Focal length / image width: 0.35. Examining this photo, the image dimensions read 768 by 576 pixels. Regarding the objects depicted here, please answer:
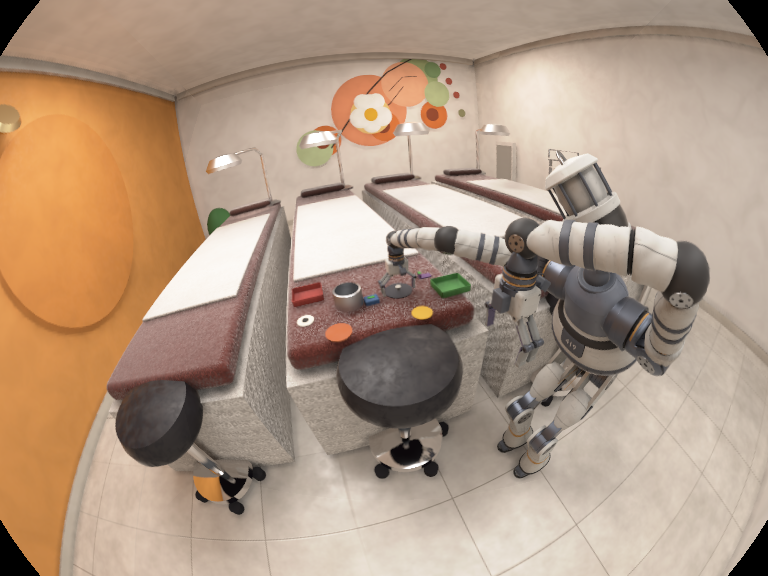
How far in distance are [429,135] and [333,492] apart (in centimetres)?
564.4

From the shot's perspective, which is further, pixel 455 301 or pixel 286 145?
pixel 286 145

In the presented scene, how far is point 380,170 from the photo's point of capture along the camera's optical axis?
4.905 metres

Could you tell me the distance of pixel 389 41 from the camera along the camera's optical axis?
3.106m

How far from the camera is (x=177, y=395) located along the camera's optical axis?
73.7 centimetres

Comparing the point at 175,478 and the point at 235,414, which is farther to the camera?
the point at 175,478

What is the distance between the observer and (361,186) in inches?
195.36

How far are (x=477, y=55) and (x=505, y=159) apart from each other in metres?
2.297

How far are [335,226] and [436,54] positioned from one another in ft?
15.398

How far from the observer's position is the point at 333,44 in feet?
9.783

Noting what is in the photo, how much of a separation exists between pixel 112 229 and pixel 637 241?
11.629 feet

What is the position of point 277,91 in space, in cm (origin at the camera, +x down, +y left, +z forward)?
(-345.9, 187.5, 362.0)

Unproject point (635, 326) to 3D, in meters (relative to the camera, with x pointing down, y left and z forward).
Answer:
(0.083, -0.541, 0.398)

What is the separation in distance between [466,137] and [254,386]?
5866mm

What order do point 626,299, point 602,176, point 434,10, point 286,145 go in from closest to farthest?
point 602,176 → point 626,299 → point 434,10 → point 286,145

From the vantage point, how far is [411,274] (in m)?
1.104

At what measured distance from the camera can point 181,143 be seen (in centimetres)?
346.7

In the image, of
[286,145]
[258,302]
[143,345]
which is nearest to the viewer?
[143,345]

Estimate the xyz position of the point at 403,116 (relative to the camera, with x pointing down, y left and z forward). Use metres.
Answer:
(-3.279, -0.373, 4.444)

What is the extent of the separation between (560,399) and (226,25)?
4.495 m

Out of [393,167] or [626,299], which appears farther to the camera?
[393,167]

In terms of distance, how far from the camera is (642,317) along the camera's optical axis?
39.4 centimetres

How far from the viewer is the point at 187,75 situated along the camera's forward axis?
2.400 meters
